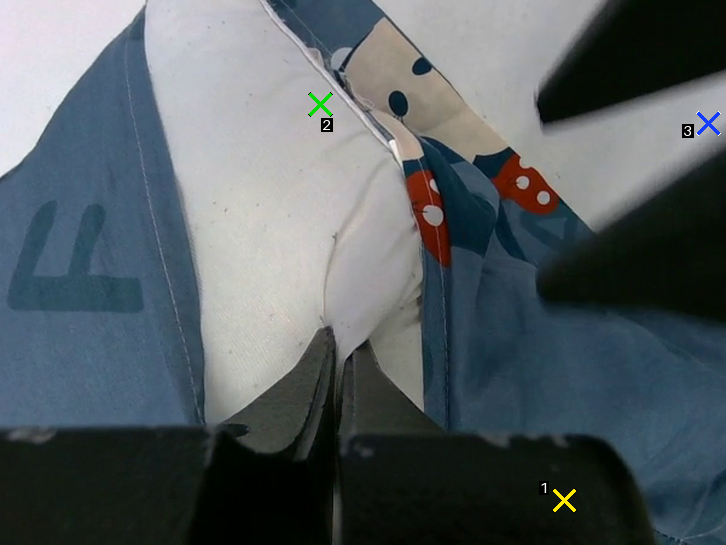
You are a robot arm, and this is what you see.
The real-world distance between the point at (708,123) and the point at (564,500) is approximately 40 cm.
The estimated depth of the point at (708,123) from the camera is 33 cm.
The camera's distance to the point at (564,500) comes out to 3 cm.
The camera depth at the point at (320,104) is 20 cm.
